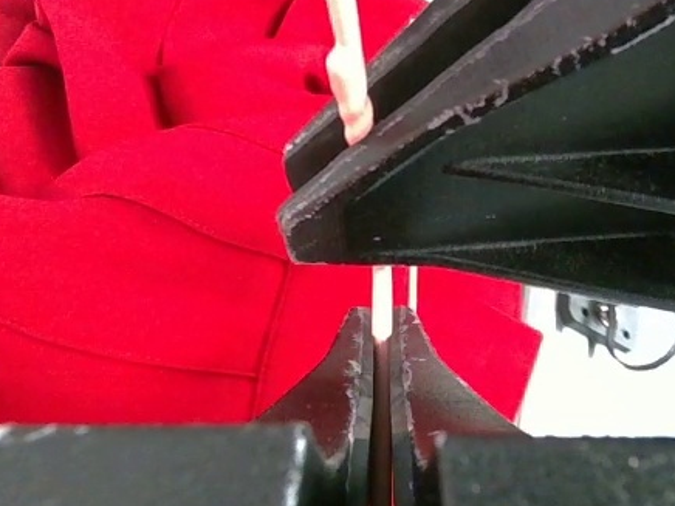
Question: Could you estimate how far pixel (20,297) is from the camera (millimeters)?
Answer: 227 millimeters

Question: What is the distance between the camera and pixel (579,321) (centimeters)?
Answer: 36.5 centimeters

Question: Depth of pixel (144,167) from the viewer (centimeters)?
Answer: 25.8 centimeters

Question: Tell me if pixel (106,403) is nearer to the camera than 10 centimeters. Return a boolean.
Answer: False

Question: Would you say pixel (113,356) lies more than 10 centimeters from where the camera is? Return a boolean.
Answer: True

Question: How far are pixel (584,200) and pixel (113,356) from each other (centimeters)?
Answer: 19.5 centimeters

